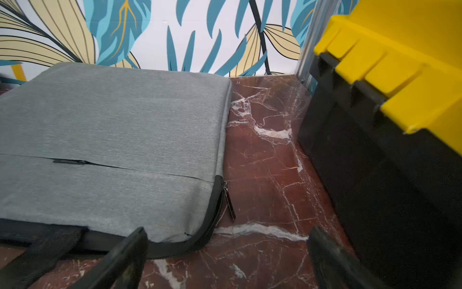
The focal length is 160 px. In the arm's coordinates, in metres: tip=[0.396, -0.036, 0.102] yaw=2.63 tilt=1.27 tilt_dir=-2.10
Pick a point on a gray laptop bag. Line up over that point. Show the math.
Gray laptop bag: at (113, 137)
Where the gripper would land: (225, 270)
Error right in the picture ≈ -0.156 m
Error up in the picture ≈ 0.130 m
Picture right, in the arm's axes = (cos(yaw), sin(yaw)) = (cos(2.63), sin(2.63)) = (-0.872, 0.490)
Picture up, in the arm's axes = (-sin(yaw), cos(yaw)) = (-0.490, -0.872)
Move = error right × picture right + error up × picture up = -0.156 × (-0.872, 0.490) + 0.130 × (-0.490, -0.872) = (0.072, -0.190) m
Target = tip + move = (0.396, -0.036) + (0.072, -0.190) = (0.468, -0.226) m
Length of the move = √(0.072² + (-0.190)²) = 0.203 m
Already lined up (within 0.02 m)? 0.203 ≥ 0.02, so no
